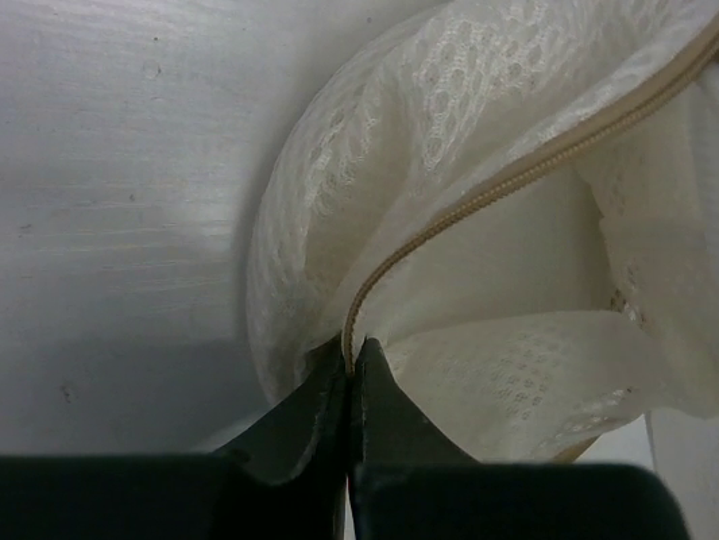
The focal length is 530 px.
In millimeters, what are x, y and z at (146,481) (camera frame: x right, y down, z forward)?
(-13, 13, 34)

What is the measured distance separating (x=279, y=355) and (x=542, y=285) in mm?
98

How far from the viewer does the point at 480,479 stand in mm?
33

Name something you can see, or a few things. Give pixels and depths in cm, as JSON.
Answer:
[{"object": "bag", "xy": [491, 134], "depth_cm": 12.8}]

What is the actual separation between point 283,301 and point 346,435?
4.6 cm

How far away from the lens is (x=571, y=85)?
0.411 feet

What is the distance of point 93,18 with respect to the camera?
0.322 feet

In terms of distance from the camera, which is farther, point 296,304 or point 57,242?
point 296,304

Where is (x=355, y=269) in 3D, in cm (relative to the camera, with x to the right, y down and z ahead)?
(-0.1, 0.0, 13.5)

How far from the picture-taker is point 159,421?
130 millimetres

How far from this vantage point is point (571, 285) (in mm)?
188

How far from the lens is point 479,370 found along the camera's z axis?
0.17 meters

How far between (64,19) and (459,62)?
0.264ft

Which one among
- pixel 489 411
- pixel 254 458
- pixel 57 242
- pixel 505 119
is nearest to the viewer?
pixel 254 458

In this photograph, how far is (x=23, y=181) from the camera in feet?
0.33

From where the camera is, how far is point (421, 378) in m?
0.16

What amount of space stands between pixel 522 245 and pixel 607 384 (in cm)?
6.1
